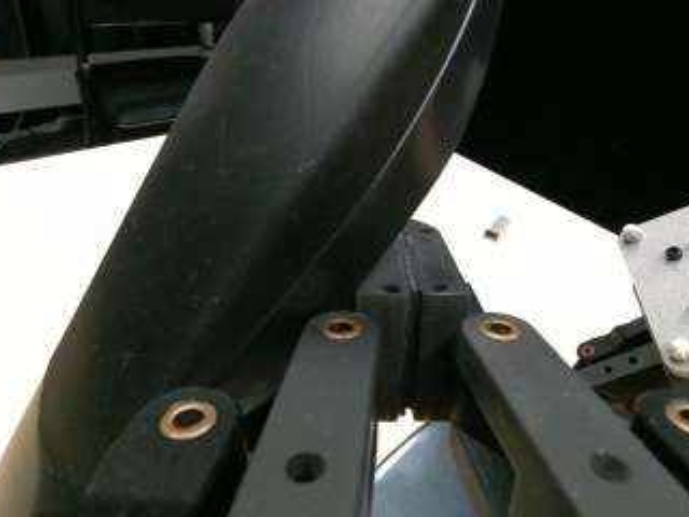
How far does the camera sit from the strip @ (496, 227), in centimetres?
41.2 centimetres
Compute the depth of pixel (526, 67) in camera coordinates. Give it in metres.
1.028 metres
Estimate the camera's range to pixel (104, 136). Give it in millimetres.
1152 millimetres
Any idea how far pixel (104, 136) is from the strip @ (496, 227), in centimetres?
106.4 centimetres
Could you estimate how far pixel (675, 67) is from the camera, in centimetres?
80.7 centimetres
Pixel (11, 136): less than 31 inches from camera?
No
